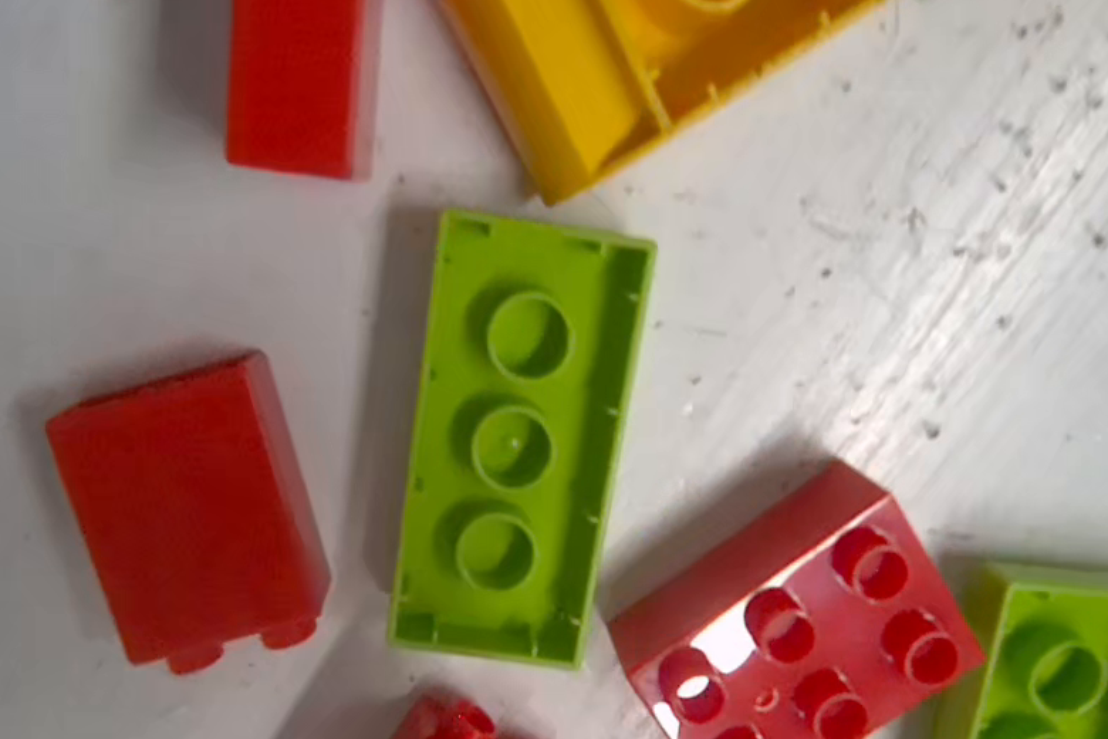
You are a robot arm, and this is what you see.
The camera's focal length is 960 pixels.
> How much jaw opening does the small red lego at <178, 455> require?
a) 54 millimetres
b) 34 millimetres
b
